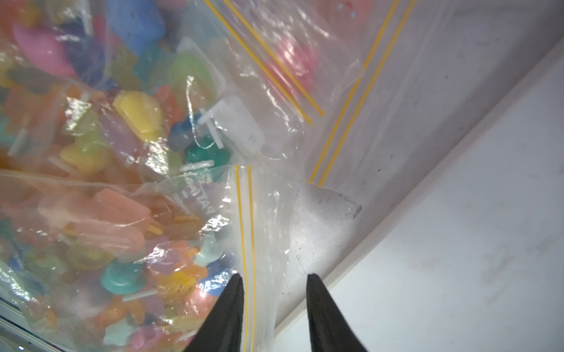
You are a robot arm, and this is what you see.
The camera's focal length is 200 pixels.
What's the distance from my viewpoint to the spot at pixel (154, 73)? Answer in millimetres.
Around 82 mm.

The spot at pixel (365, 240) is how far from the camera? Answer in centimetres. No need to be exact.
Around 12 cm.

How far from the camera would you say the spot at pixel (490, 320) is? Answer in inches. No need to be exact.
Around 5 in.

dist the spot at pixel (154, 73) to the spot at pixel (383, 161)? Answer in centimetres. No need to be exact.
Around 11 cm.

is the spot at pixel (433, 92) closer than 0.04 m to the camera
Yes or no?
No.

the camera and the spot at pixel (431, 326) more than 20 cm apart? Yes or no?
No.

